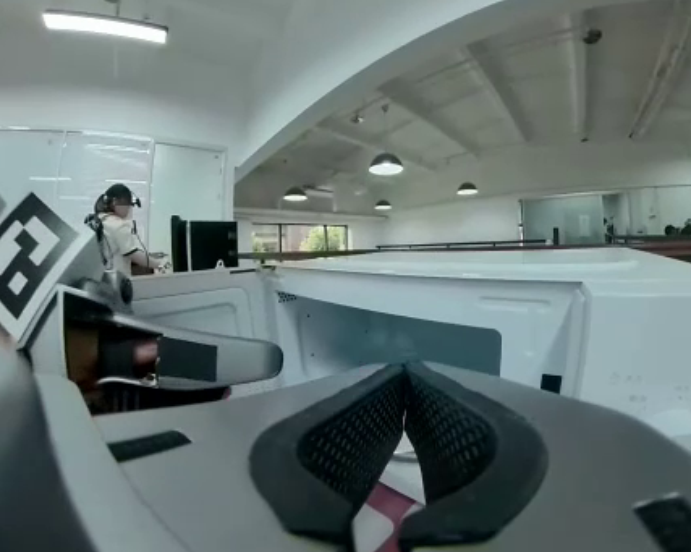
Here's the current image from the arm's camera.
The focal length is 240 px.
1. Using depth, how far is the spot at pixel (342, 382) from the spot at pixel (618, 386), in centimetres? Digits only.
12
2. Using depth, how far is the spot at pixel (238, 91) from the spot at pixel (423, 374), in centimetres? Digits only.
411
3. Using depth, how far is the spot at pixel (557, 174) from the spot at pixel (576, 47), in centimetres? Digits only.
294
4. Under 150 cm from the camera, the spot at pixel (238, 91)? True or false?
false
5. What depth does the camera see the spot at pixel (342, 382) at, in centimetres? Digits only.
10
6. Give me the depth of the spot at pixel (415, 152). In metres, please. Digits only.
4.68
